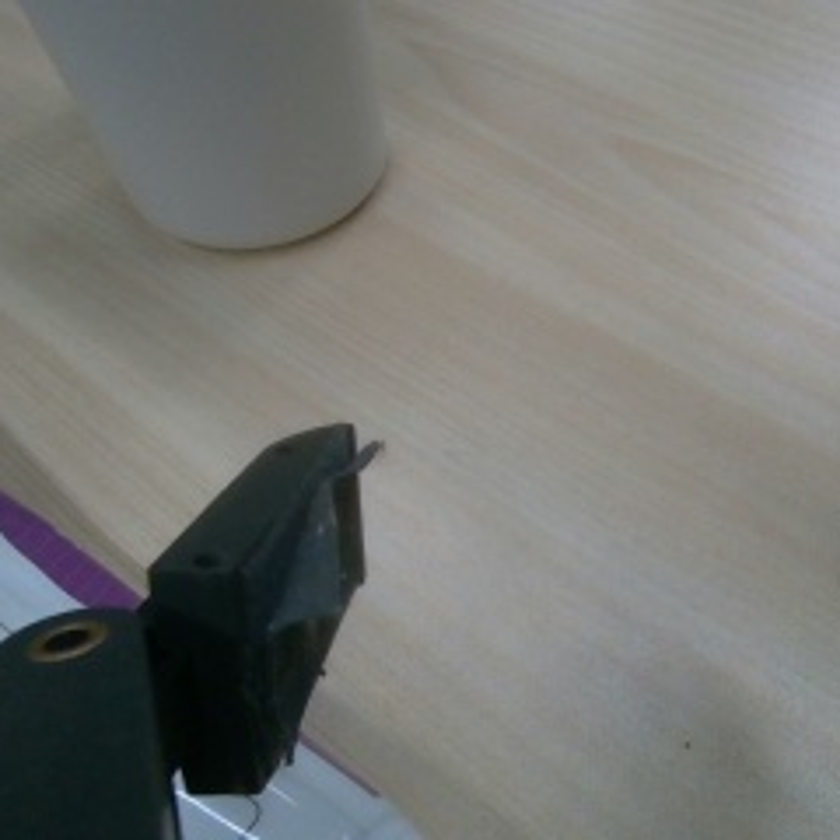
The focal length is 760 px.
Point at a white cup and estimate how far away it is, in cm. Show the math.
Pixel: (222, 85)
Edge pixels: (92, 124), (379, 124)
Size in pixels = 379 - 92 = 287 px
Real size ~ 6.6 cm
Distance = focal length * real size / size in pixels = 760 * 6.6 / 287 = 17.5 cm
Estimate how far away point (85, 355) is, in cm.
18.0
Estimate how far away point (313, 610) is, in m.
0.08
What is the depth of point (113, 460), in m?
0.16
